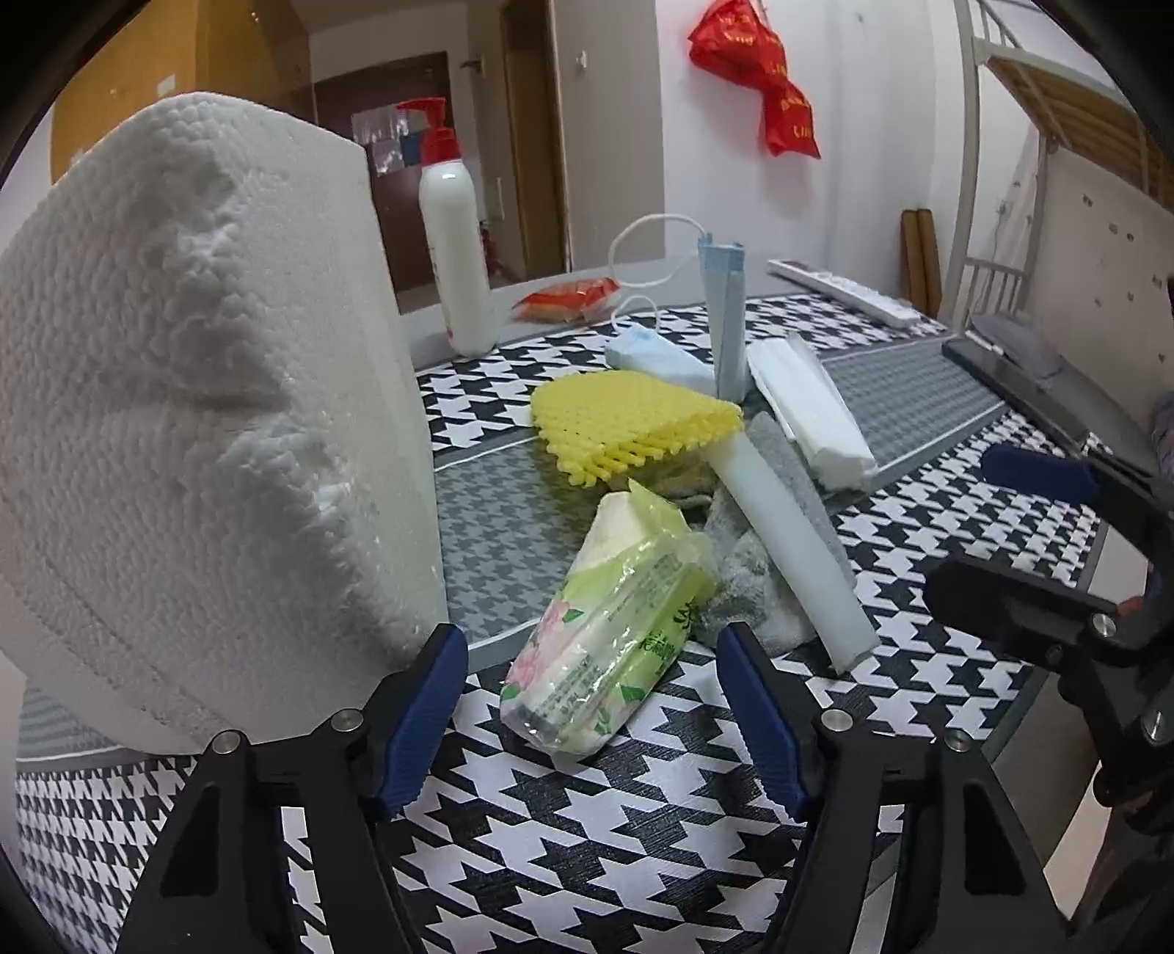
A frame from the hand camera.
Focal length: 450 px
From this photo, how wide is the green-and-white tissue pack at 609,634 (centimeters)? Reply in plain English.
To fit around the green-and-white tissue pack at 609,634, the fingers should spread 3.9 cm.
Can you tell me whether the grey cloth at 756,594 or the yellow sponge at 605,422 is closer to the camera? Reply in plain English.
In this photo, of the grey cloth at 756,594 and the yellow sponge at 605,422, the one closer to the camera is the grey cloth.
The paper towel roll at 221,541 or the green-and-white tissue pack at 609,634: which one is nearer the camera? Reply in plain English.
Of the paper towel roll at 221,541 and the green-and-white tissue pack at 609,634, nearest the camera position is the paper towel roll.
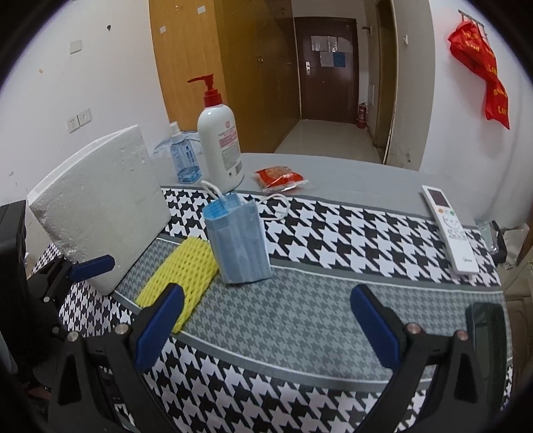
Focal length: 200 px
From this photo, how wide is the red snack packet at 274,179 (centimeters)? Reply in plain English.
To fit around the red snack packet at 274,179, the fingers should spread 6.7 cm.
